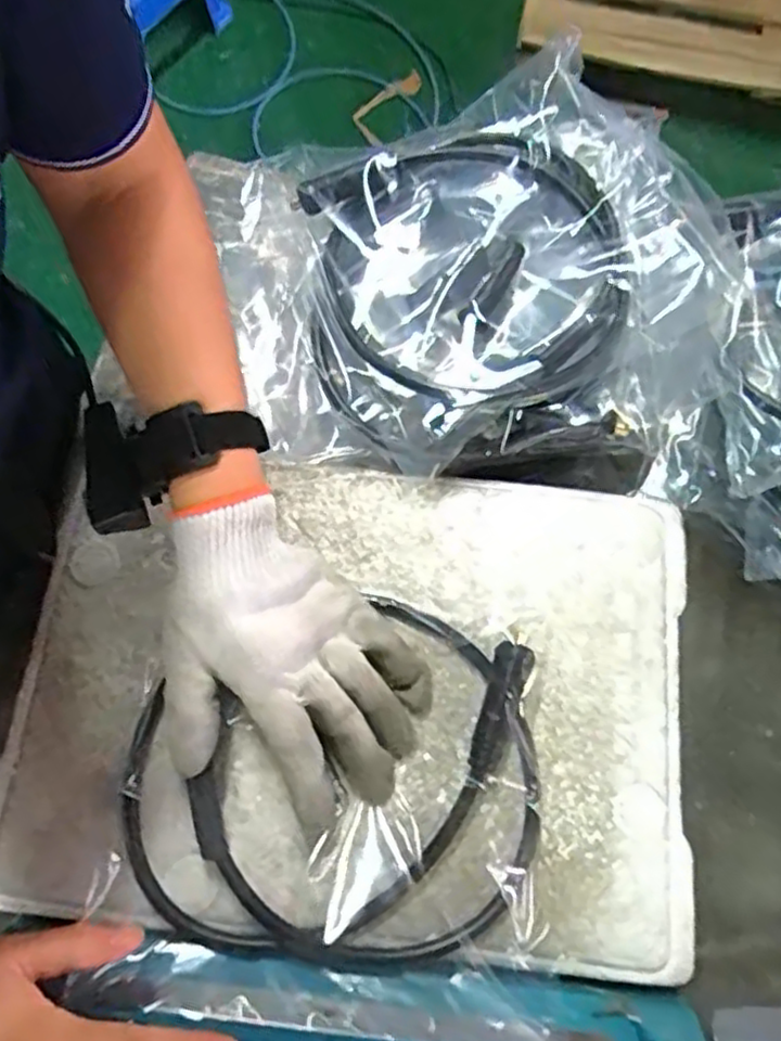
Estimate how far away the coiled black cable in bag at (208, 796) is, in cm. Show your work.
Endpoints: (118, 793), (540, 791)
True span ~ 23.9 cm
Apparent span = sqrt((540 - 118)**2 + (793 - 791)**2) = 422 px
Focal length ~ 730 px
Depth = focal length * true span / apparent span = 730 * 23.9 / 422 = 41.3 cm
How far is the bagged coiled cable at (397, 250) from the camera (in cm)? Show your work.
Endpoints: (219, 257), (739, 257)
True span ~ 37.5 cm
Apparent span = 739 - 219 = 520 px
Depth = focal length * true span / apparent span = 730 * 37.5 / 520 = 52.6 cm
